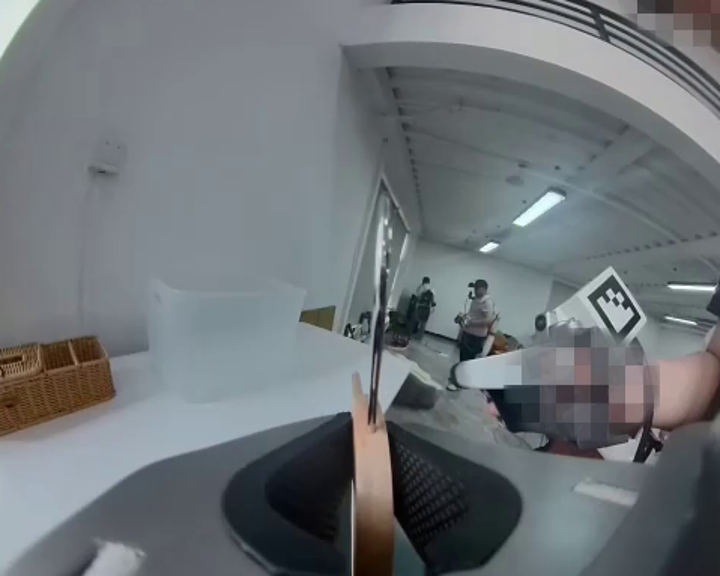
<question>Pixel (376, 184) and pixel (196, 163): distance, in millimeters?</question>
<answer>1998</answer>
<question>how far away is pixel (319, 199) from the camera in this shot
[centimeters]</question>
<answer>144.4</answer>
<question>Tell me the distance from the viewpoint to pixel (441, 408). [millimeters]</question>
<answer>2652</answer>
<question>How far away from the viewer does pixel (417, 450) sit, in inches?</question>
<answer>2.7</answer>
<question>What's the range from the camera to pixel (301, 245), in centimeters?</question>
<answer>137.9</answer>
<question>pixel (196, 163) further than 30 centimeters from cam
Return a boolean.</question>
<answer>true</answer>
